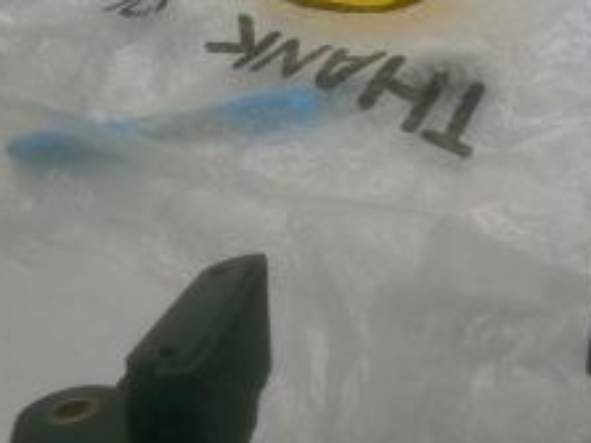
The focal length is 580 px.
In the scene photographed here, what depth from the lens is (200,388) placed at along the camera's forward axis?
70 millimetres

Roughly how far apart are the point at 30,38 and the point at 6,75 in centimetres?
2.8

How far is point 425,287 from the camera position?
0.178m

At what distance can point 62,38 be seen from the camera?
0.982ft

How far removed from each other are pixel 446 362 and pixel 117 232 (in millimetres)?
124

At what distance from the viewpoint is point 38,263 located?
21.2 centimetres

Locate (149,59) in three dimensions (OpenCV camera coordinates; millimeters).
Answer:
(-64, -73, 279)

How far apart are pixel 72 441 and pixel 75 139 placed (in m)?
0.206

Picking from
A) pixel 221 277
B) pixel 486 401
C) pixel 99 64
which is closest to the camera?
pixel 221 277

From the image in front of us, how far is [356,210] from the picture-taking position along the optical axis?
20.3 cm

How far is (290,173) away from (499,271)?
0.282 ft

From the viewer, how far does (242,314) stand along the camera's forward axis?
8.7cm

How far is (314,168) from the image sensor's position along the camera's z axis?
0.219 meters

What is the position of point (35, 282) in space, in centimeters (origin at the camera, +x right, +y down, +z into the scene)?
(-8.6, 2.1, 20.7)

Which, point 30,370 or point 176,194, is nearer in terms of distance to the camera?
point 30,370

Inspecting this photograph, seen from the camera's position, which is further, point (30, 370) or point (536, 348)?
point (30, 370)

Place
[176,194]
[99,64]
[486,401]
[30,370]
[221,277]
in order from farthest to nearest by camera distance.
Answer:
[99,64] > [176,194] > [30,370] > [486,401] > [221,277]

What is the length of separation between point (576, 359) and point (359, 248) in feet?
0.252

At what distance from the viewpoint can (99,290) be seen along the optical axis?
20.0cm

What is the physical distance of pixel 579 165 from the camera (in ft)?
0.650

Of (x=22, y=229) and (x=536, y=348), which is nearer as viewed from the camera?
(x=536, y=348)

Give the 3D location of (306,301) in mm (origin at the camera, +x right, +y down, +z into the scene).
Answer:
(4, 25, 184)

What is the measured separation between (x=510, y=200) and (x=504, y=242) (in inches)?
0.74
